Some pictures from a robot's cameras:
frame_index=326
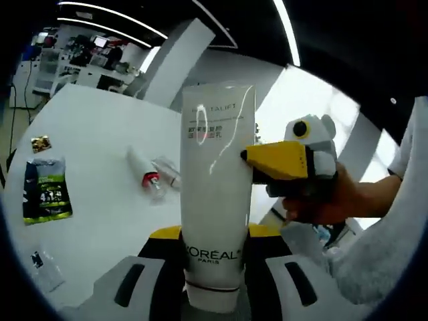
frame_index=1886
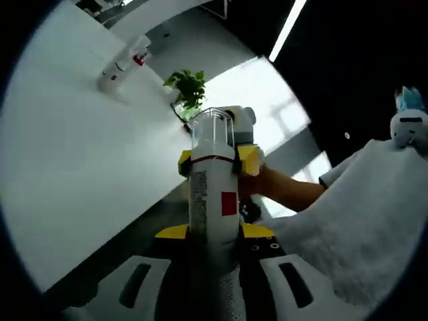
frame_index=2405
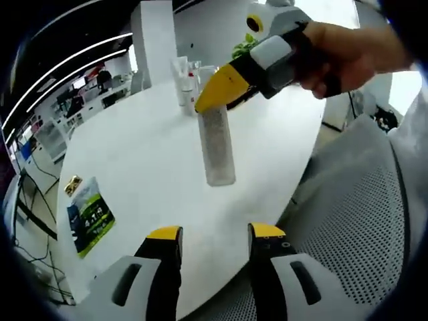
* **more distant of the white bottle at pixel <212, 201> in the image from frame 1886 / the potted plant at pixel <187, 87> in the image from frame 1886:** The potted plant
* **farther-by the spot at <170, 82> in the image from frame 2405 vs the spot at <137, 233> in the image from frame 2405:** 85.2 centimeters
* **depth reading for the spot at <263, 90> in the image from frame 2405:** 12.8 centimeters
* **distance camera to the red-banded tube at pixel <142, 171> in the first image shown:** 28.3 centimeters
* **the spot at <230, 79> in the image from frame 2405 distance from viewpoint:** 9.7 centimeters
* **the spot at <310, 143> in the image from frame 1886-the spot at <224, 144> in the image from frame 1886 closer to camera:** The spot at <224, 144> in the image from frame 1886
